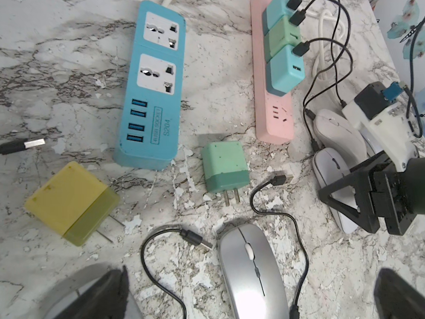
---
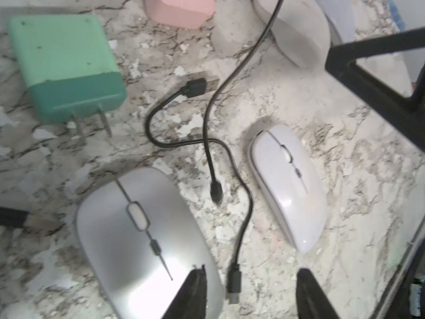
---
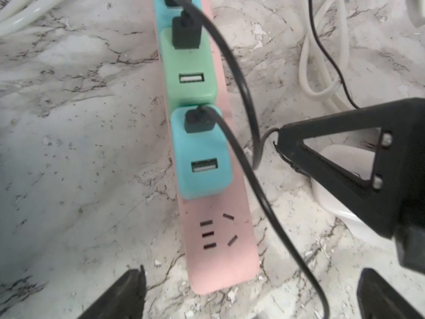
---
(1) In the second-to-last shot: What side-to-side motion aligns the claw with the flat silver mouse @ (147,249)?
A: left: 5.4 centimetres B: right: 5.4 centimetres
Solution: A
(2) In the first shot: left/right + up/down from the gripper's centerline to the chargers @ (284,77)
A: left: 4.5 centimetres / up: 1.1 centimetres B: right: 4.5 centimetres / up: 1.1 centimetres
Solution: B
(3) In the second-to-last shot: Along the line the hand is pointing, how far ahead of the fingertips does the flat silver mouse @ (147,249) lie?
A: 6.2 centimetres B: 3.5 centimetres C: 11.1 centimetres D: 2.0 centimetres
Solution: B
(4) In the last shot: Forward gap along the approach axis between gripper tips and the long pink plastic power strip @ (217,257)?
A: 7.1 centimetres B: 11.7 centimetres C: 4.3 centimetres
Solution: C
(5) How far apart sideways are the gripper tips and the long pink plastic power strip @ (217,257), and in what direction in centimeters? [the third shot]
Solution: Left: 1.7 centimetres.
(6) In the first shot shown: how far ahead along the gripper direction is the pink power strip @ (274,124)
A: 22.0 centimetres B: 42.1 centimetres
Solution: A
